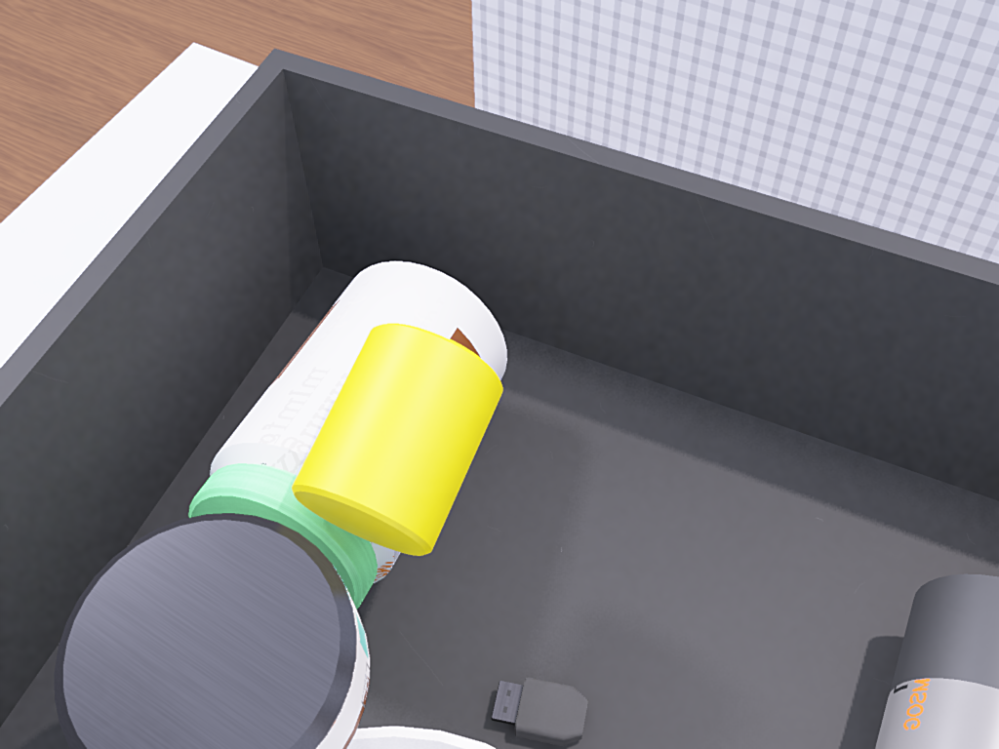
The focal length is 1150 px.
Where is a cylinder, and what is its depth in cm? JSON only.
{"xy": [399, 438], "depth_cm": 33.7}
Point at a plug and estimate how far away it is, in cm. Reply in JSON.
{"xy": [541, 710], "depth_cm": 40.6}
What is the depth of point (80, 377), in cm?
38.8
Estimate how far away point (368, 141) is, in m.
0.457
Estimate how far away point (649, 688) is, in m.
0.421
